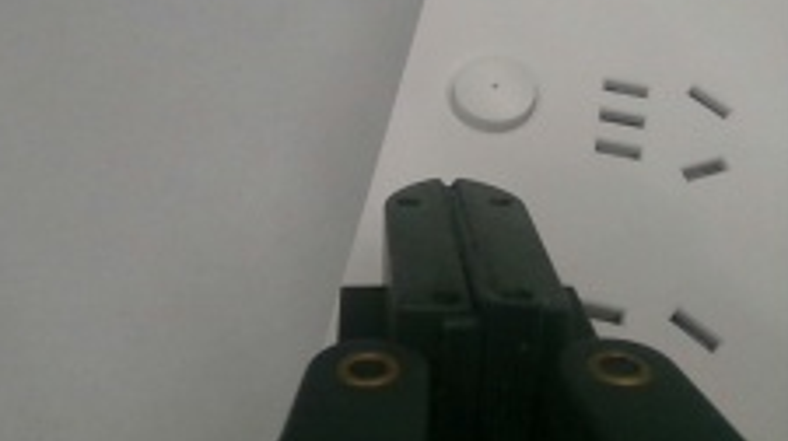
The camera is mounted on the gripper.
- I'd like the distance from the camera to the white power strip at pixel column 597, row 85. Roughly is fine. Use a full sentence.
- The z-distance from the camera to the white power strip at pixel column 597, row 85 is 13 centimetres.
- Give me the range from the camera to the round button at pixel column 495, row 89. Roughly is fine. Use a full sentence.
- The round button at pixel column 495, row 89 lies at roughly 13 centimetres from the camera.
